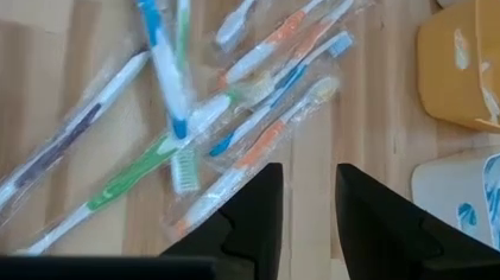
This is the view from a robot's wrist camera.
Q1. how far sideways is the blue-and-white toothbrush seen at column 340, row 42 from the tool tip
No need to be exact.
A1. 5 cm to the right

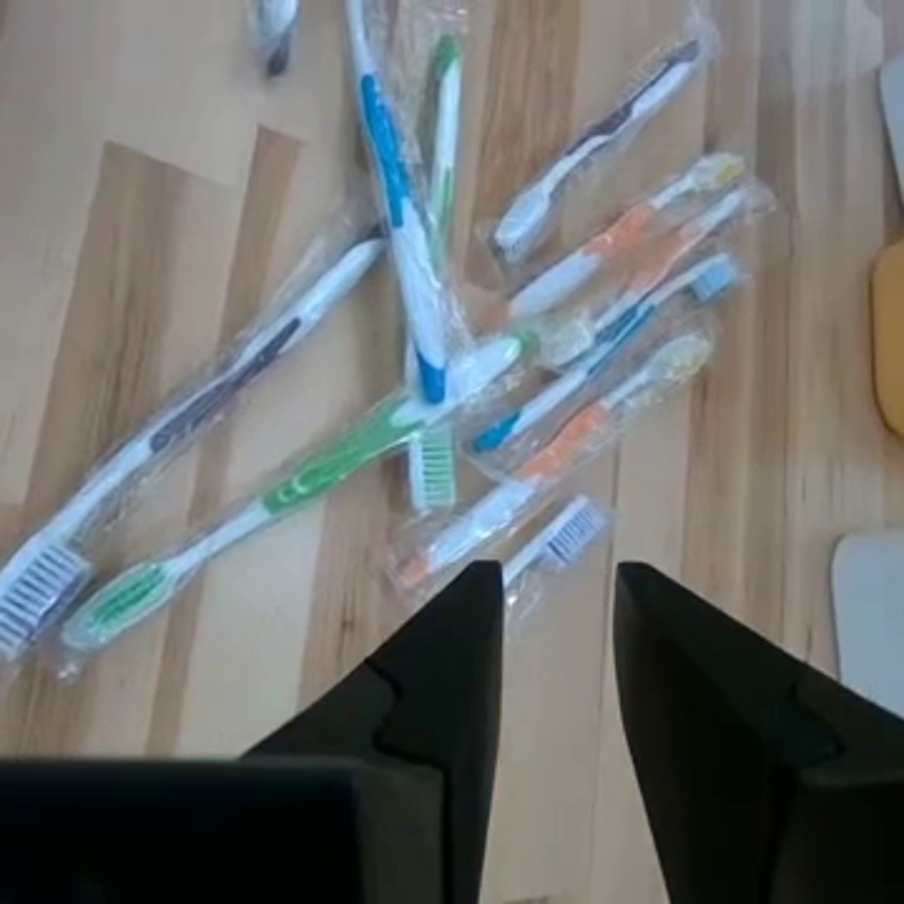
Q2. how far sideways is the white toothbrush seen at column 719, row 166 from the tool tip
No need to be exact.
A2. 11 cm to the right

